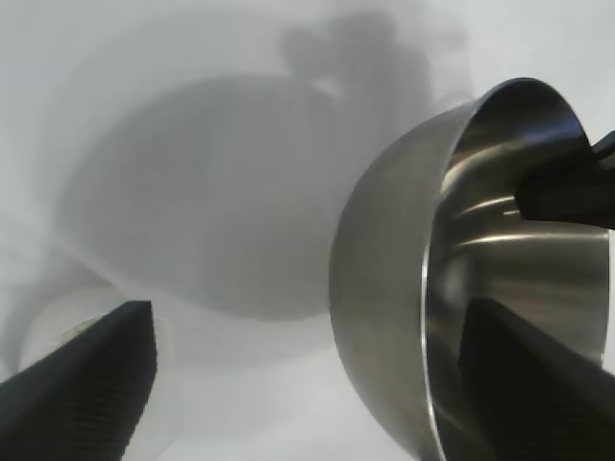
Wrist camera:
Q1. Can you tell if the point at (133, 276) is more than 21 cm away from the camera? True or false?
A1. true

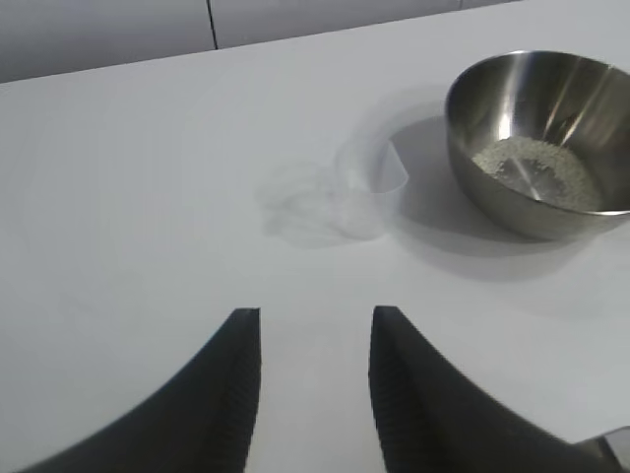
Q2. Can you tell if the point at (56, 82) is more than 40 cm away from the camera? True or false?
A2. true

